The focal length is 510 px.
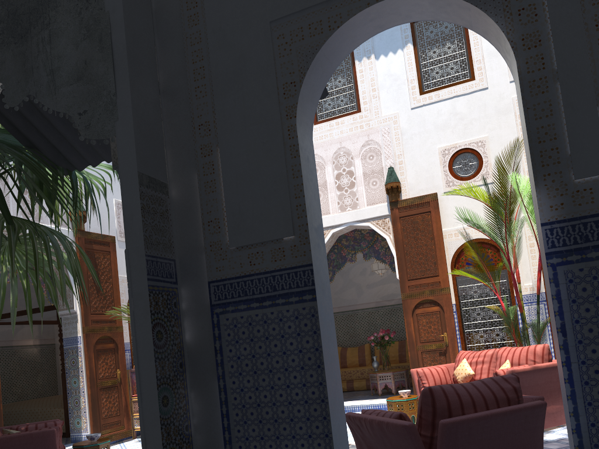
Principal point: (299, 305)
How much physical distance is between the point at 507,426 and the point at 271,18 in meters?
1.90

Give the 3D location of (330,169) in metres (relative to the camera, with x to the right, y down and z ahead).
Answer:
(0.41, -1.76, 6.64)

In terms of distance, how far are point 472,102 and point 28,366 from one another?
765cm

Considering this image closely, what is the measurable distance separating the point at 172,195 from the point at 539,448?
6.41 feet

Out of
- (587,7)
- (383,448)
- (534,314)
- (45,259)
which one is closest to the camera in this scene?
(587,7)

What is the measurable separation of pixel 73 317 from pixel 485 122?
5.27m

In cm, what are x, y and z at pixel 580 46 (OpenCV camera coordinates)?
(80, -74, 146)

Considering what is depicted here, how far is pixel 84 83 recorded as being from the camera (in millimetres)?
1786

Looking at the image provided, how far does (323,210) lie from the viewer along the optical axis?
666cm

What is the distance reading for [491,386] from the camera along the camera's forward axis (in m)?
2.35

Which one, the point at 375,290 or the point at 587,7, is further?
the point at 375,290

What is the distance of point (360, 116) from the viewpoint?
21.4ft

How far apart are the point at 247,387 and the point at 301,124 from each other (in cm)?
92

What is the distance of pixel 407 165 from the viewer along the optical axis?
6.28 meters

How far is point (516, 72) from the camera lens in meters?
1.43

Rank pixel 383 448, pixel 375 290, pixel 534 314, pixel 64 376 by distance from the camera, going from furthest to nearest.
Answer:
pixel 375 290
pixel 64 376
pixel 534 314
pixel 383 448

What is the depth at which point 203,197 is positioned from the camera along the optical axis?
1.92 meters

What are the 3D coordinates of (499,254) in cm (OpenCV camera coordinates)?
(230, -58, 588)

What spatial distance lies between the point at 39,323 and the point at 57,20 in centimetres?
744

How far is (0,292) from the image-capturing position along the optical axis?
4.12 m

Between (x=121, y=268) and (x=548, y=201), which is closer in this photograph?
(x=548, y=201)

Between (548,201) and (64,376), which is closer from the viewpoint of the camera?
(548,201)

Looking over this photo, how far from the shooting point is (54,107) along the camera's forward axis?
72.3 inches
